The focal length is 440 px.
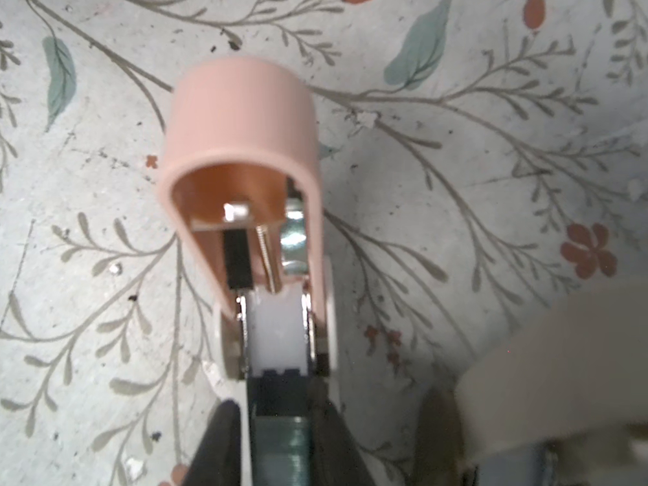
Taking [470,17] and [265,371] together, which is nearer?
[265,371]

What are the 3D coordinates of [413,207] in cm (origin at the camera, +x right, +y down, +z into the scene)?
(2.4, -1.0, 12.3)

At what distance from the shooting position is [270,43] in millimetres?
120

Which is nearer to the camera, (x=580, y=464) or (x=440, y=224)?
(x=580, y=464)

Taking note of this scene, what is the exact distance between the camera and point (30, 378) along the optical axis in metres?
0.121

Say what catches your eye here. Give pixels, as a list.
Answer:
- open pink stapler [242,122]

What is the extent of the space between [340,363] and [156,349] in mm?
51

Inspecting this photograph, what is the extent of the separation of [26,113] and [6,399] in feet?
0.253

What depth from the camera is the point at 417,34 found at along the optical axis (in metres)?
0.121

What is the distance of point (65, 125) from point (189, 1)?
0.051m

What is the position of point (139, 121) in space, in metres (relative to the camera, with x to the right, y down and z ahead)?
(-0.054, -0.033, 0.119)

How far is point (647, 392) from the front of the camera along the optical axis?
0.187ft

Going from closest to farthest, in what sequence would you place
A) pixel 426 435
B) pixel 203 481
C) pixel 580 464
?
pixel 203 481 → pixel 580 464 → pixel 426 435

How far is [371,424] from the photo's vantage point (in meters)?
0.124

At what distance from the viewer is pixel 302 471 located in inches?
3.65

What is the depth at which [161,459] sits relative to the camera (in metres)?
0.123

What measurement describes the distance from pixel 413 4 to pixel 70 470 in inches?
6.09

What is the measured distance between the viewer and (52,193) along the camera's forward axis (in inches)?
4.69
